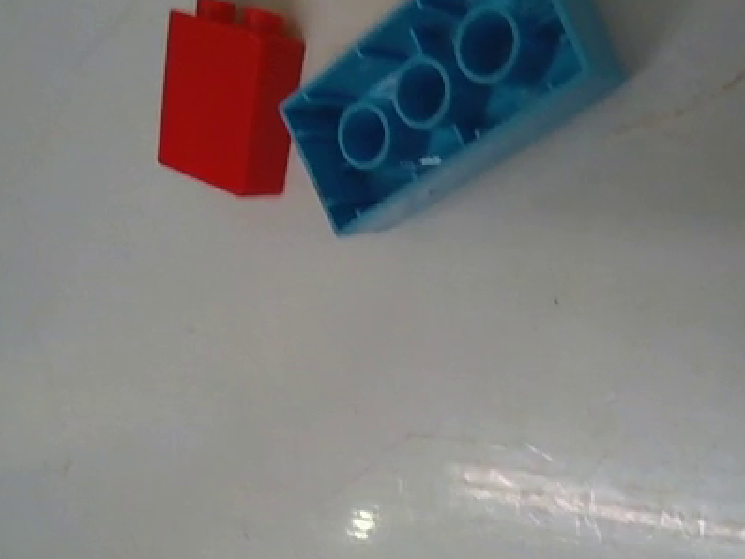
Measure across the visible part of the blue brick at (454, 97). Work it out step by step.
True size ≈ 3.4 cm
Edges: (398, 6), (494, 161)
Size in the image = √((494 - 398)² + (161 - 6)²) = 182 px
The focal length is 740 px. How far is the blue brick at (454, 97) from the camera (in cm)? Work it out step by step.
Depth = focal length · true size / size in the image = 740 · 3.4 / 182 = 13.8 cm
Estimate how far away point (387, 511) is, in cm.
20.3
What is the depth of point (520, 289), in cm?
16.6
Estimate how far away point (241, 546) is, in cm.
24.0
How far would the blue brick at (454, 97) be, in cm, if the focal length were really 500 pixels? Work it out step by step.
Depth = focal length · true size / size in the image = 500 · 3.4 / 182 = 9.3 cm
